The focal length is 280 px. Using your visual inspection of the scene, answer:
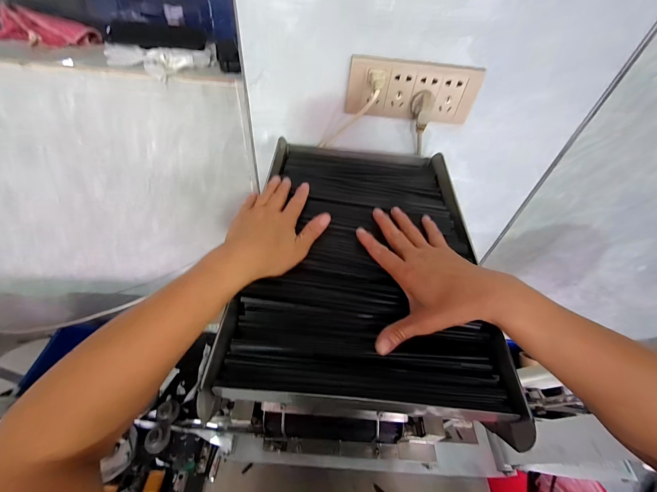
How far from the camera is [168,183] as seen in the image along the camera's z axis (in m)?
0.671

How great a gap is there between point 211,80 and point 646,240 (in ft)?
4.042

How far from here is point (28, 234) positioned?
810mm

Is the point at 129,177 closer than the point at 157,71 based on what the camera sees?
No

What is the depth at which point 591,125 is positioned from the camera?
1.817 ft

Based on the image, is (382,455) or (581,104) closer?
(581,104)

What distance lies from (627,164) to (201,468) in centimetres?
117.2

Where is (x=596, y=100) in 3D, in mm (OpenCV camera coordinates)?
(411, -224, 430)

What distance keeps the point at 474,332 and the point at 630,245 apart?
96.7 centimetres

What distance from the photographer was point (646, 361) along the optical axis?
0.207 m

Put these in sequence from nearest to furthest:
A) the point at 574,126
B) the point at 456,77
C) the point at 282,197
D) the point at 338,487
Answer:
the point at 282,197, the point at 456,77, the point at 574,126, the point at 338,487

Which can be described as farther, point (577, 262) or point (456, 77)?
point (577, 262)

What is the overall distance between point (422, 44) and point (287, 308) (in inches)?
15.78

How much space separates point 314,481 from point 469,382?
2.661 feet

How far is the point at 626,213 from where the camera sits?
798 mm

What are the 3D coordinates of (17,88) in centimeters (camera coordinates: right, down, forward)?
(-58.1, -29.5, 52.3)

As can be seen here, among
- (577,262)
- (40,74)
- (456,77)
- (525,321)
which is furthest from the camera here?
(577,262)

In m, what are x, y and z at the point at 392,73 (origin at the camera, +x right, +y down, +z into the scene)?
(0.092, -0.248, 0.402)

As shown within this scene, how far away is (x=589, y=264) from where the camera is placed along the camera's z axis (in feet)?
2.714

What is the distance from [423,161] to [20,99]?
0.772 metres

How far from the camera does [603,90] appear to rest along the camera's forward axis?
0.420 meters

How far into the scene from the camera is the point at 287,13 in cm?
36.5

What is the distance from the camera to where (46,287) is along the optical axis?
39.69 inches
